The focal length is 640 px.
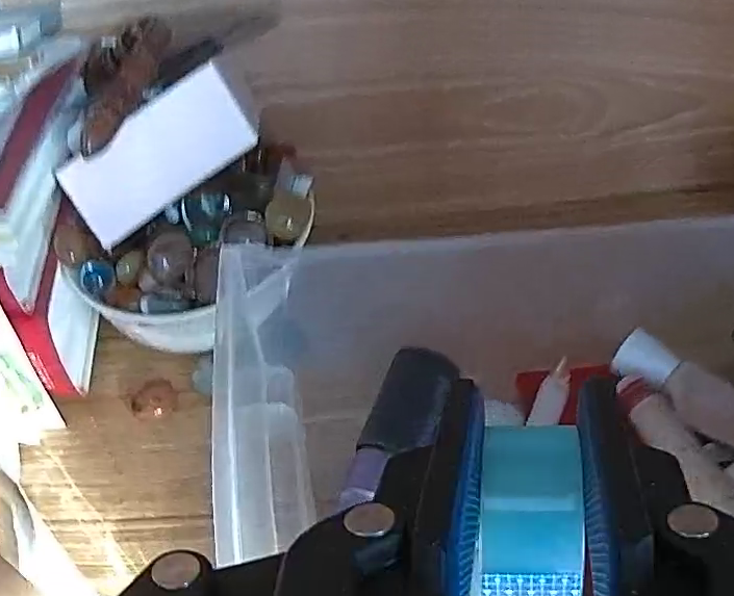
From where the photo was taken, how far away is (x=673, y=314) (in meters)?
0.250

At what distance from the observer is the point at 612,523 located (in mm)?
78

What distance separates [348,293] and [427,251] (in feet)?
0.103

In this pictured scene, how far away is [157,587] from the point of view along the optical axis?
7.5 cm

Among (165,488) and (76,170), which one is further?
(165,488)

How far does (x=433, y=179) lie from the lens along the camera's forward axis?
327 millimetres

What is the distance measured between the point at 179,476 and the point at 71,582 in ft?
0.206

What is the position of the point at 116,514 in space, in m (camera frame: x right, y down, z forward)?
(-0.100, 0.082, 0.224)

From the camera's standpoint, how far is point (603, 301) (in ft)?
0.777

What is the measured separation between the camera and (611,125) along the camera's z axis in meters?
0.320

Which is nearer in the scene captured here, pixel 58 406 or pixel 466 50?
pixel 58 406

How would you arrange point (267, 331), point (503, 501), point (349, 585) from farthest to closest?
point (267, 331), point (503, 501), point (349, 585)

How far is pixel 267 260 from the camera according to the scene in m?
0.207

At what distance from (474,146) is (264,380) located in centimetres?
16.4

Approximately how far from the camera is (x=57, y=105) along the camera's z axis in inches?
8.53

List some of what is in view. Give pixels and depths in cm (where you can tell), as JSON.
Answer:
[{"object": "clear bin", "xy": [285, 294]}, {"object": "wooden desk", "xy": [119, 502], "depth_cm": 22.8}]

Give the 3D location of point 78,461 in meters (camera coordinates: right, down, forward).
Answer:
(-0.122, 0.067, 0.240)

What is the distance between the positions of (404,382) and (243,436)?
2.85 inches
